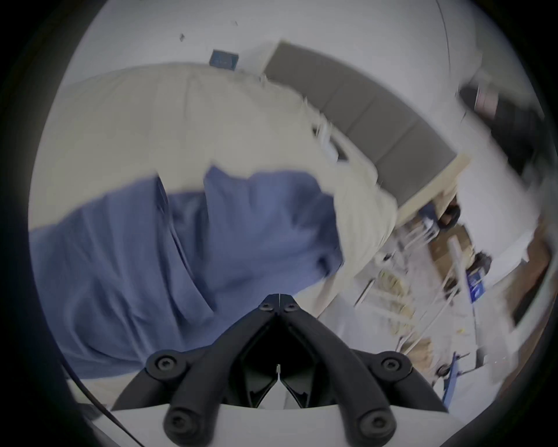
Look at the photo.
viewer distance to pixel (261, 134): 31.5 centimeters
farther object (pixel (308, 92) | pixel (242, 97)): pixel (308, 92)
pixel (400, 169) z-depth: 41.3 centimeters
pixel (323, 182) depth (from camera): 33.5 centimeters
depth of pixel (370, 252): 33.0 centimeters
